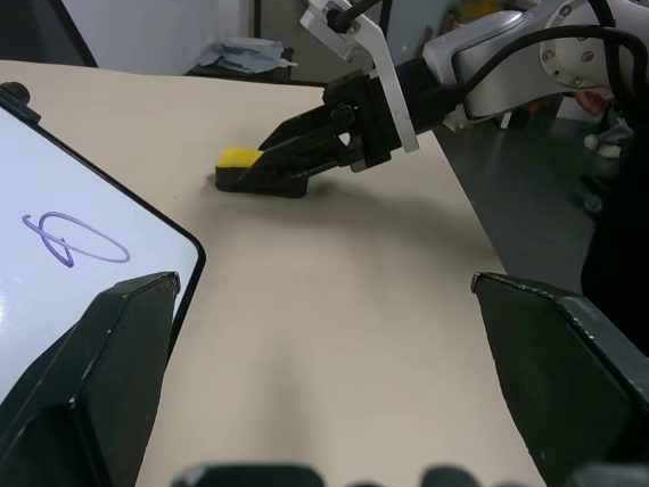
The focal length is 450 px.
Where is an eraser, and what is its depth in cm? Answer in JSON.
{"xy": [240, 163], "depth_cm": 32.8}
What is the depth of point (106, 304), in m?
0.074
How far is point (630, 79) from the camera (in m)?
0.246
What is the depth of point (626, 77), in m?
0.246
